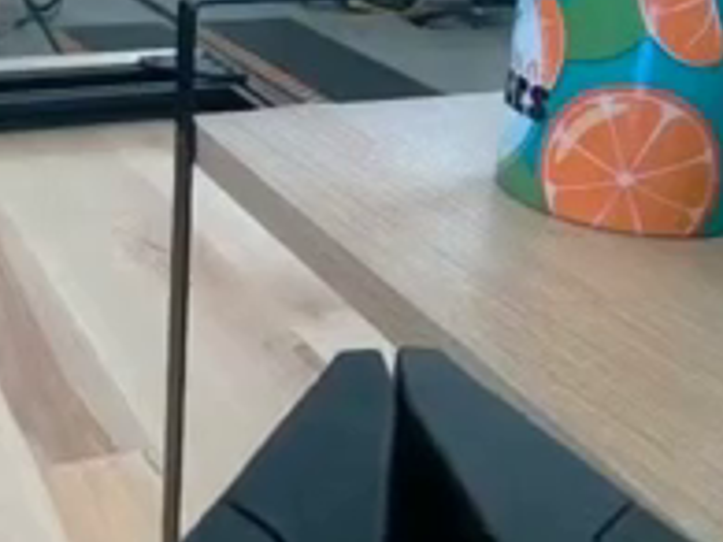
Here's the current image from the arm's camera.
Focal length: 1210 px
### Estimate depth: the surface at (x=253, y=488).
7.6 cm.

### Judging by depth only, is the surface at (x=513, y=462) nearer to the viewer than the surface at (x=305, y=224)? Return a boolean.
True

### Quick one: depth of the surface at (x=621, y=447)?
19.0 cm.

### Camera distance of the surface at (x=591, y=347)?
21.8 cm.

### What distance separates the surface at (x=632, y=532) from the camera?
7.3 cm.

